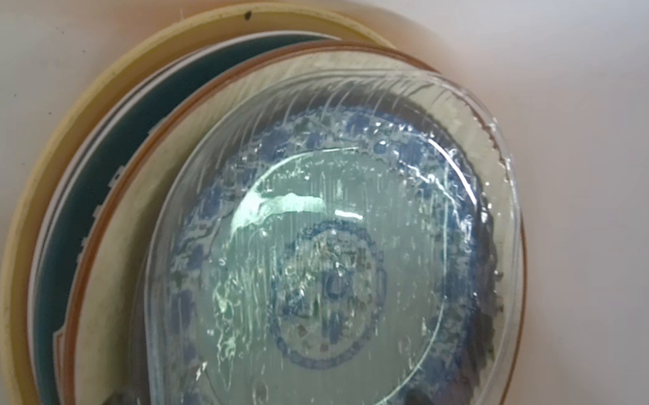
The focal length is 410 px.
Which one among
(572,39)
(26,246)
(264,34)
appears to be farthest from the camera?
(572,39)

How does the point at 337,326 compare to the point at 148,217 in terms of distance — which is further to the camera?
the point at 337,326

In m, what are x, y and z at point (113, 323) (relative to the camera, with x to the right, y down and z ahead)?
(-0.059, 0.032, 0.111)

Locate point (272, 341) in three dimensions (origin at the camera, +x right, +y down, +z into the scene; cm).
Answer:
(-2.0, 4.7, 15.5)

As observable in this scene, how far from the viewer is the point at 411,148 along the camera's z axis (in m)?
0.165

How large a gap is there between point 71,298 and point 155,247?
2.5 cm

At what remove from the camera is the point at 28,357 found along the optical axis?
0.377ft

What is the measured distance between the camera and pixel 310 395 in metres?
0.166

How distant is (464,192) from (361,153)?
0.050 metres

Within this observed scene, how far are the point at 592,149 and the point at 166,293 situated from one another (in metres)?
0.163

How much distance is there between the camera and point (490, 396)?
195 millimetres

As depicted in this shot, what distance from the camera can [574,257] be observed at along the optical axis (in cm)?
18.4

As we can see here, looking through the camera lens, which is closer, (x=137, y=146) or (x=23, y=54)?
(x=137, y=146)

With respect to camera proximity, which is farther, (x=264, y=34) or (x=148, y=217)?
(x=264, y=34)

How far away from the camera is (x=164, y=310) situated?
0.123 meters

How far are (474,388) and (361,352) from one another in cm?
5.4

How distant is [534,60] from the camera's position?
0.169 meters

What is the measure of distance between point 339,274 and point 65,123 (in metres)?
0.109

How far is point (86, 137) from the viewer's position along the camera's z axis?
113 mm

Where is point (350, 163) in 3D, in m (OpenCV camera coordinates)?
(0.009, -0.014, 0.158)

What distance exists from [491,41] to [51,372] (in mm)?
184

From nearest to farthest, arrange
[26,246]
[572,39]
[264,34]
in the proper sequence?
1. [26,246]
2. [264,34]
3. [572,39]

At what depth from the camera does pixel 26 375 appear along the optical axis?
0.116 metres
